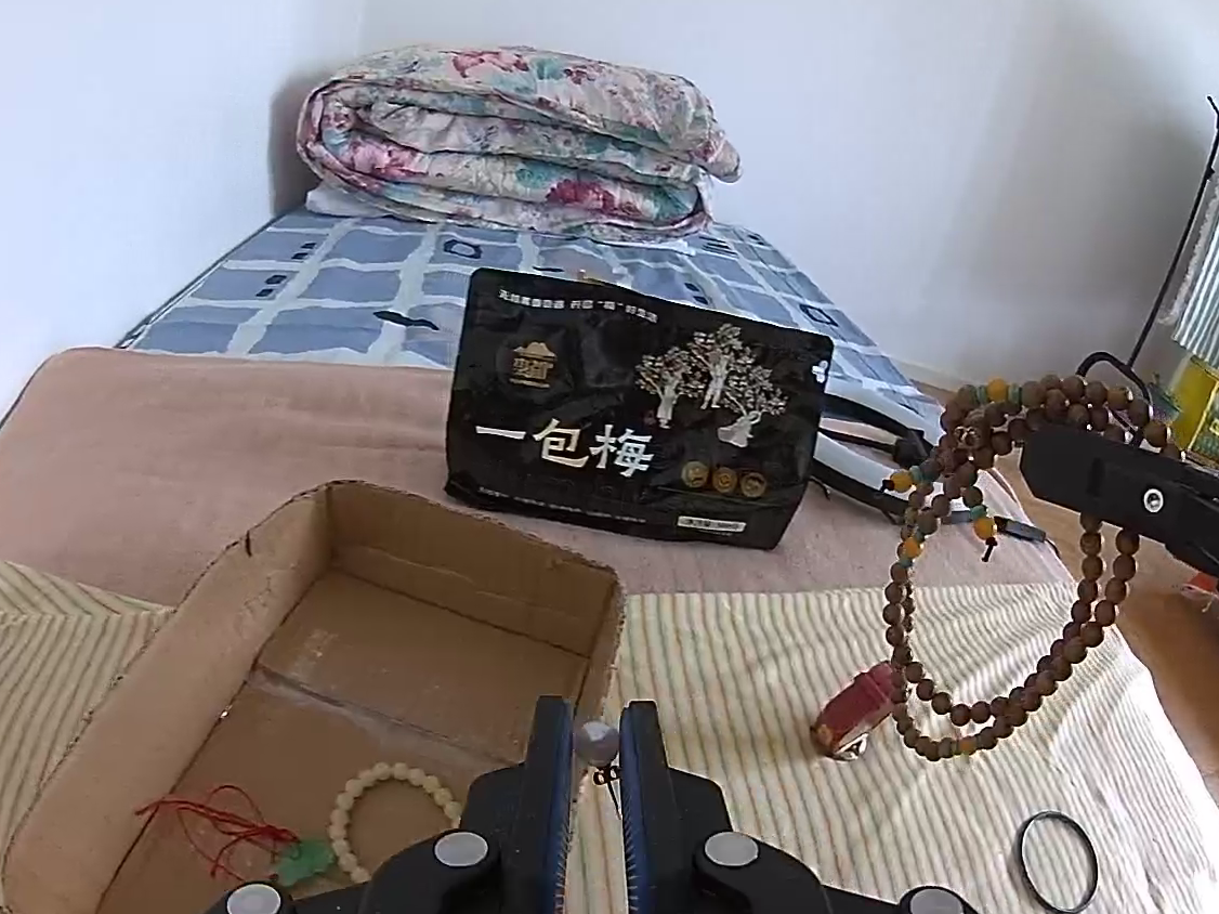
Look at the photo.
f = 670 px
[request] Is the black snack bag more than 30 centimetres in width? Format: JSON
[reply] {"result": false}
[request] How long is the black snack bag please? Use centimetres. Format: JSON
[reply] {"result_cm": 23.4}
[request] Could you check which is nearer to the camera, the black snack bag or the open cardboard box? Format: JSON
[reply] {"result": "open cardboard box"}
[request] Depth-wise, which is further back, the folded quilt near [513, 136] or the small grey bead? Format: JSON
[reply] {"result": "folded quilt"}
